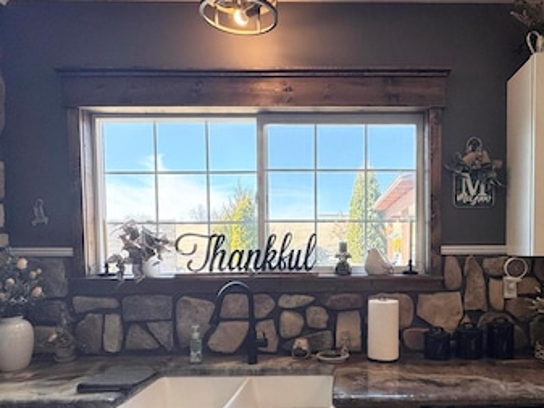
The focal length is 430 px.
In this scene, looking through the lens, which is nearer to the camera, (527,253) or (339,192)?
(527,253)

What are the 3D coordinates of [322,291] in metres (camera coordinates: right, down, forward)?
(0.28, 0.47, 2.21)

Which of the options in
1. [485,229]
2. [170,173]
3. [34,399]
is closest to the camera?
[34,399]

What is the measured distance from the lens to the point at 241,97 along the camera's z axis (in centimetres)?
237

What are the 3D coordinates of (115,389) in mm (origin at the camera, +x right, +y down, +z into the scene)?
(-618, 767, 1798)

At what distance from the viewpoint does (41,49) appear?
2.61 meters

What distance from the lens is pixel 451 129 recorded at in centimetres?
219

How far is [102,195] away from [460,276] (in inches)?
79.3

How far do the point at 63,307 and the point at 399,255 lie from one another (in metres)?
1.81

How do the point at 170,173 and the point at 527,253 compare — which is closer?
the point at 527,253

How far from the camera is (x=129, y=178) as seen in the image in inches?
102

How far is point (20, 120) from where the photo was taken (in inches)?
102

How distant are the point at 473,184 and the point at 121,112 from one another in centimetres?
192

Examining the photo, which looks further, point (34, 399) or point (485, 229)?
point (485, 229)

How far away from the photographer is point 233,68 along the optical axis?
7.83 ft

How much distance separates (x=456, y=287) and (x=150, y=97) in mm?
1866

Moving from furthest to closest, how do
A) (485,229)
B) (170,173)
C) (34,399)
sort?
1. (170,173)
2. (485,229)
3. (34,399)

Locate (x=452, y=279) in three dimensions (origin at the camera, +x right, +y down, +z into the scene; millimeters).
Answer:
(958, 400, 2083)

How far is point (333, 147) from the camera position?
2.40 metres

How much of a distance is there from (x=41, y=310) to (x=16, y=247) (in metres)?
0.35

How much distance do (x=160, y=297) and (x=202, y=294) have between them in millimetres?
218

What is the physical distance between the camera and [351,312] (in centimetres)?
217

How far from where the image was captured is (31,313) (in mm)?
2446
